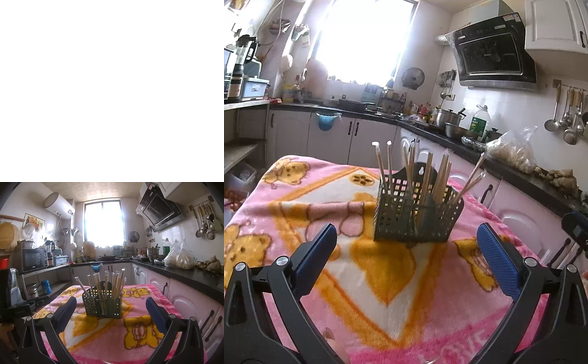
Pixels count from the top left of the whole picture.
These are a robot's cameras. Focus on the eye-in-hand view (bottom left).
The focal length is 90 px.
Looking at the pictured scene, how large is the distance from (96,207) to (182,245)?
2625 mm

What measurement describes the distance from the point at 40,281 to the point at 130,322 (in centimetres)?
157.4

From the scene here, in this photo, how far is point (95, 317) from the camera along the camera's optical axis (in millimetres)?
364

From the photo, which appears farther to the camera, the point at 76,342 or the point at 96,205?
the point at 96,205

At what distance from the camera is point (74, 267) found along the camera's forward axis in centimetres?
168.2

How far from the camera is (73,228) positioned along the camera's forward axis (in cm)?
186.9

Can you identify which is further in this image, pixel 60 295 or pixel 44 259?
pixel 44 259

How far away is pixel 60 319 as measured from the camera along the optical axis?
0.064 m

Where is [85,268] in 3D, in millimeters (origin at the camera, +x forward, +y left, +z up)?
(1681, 528, 122)

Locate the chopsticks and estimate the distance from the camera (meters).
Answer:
[113,288], 0.394 meters

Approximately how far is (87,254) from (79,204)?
5.594ft

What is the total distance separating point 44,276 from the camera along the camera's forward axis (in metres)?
1.262

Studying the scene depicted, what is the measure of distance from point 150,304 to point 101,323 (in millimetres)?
302

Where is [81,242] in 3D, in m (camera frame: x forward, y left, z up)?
(2.096, 0.801, 0.842)

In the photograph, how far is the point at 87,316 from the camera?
1.217ft

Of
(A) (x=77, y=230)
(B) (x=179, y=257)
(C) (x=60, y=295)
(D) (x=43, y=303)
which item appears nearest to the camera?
(D) (x=43, y=303)

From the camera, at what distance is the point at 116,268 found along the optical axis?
1.668 m

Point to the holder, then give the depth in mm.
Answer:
(104,306), 352 mm

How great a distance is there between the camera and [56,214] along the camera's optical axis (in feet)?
4.133
